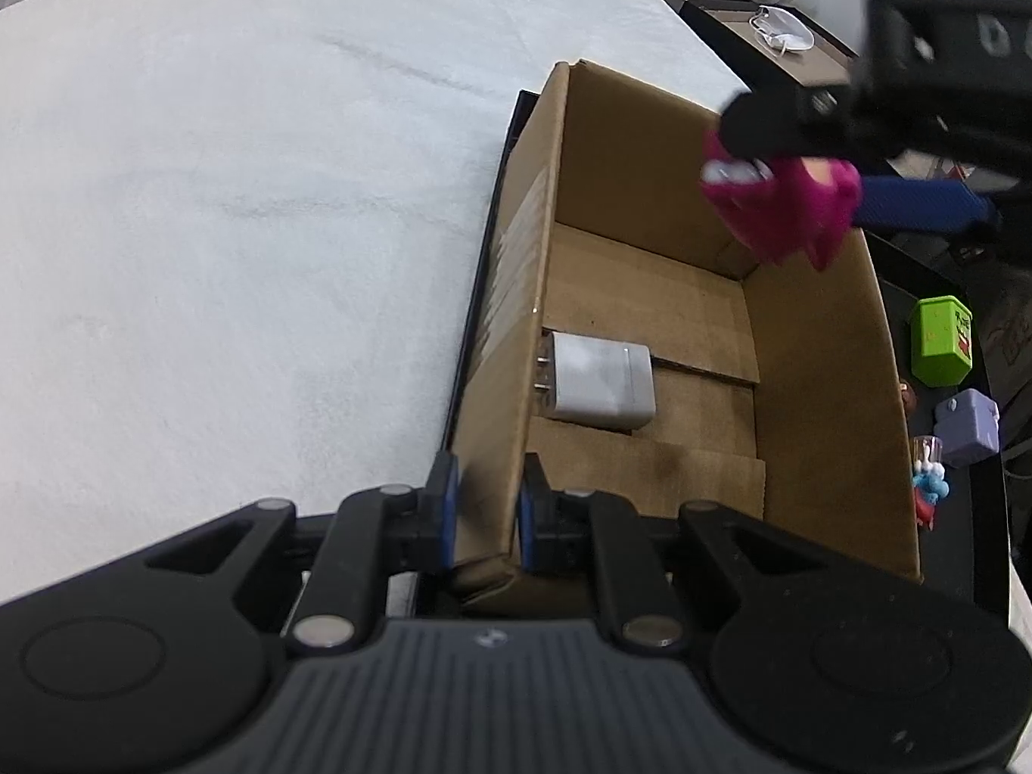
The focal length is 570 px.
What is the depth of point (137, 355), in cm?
20.4
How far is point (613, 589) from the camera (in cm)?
6.9
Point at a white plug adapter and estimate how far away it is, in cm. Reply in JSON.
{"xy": [599, 388], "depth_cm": 22.1}
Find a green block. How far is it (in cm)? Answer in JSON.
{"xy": [941, 340], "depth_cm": 29.3}
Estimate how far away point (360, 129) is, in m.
0.30
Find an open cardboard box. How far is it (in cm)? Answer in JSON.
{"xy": [822, 373], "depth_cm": 21.6}
